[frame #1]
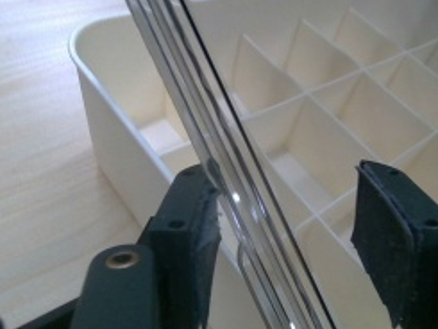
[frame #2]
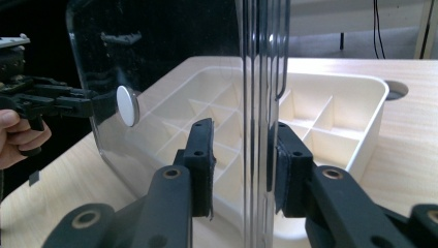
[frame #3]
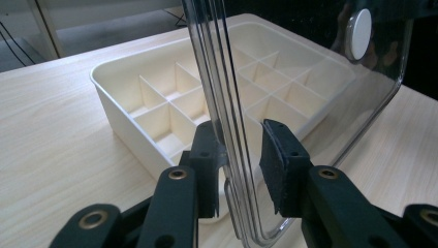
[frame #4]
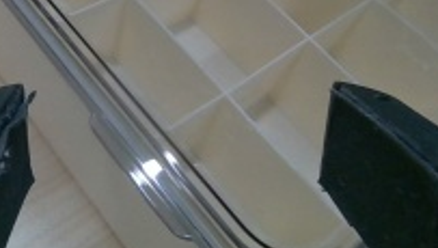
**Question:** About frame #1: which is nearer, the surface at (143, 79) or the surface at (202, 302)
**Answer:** surface at (202, 302)

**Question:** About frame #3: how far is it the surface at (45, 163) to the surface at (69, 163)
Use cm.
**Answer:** 2.4

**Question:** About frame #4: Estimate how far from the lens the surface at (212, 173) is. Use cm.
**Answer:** 21.9

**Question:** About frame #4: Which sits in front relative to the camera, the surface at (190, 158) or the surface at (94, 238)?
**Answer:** surface at (190, 158)

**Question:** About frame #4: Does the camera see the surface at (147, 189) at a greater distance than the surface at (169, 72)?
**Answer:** No

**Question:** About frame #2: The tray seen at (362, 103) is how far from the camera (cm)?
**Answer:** 25.8

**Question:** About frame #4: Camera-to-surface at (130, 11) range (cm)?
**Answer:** 20.4

